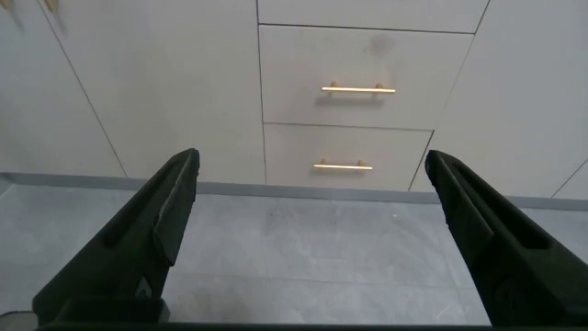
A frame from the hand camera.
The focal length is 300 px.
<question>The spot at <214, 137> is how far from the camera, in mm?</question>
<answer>789 millimetres</answer>
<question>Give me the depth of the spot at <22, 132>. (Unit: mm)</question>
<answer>818 millimetres</answer>
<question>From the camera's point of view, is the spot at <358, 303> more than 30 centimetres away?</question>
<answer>yes</answer>
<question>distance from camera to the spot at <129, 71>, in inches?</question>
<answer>26.1 inches</answer>
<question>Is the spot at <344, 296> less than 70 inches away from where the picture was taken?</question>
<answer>yes</answer>
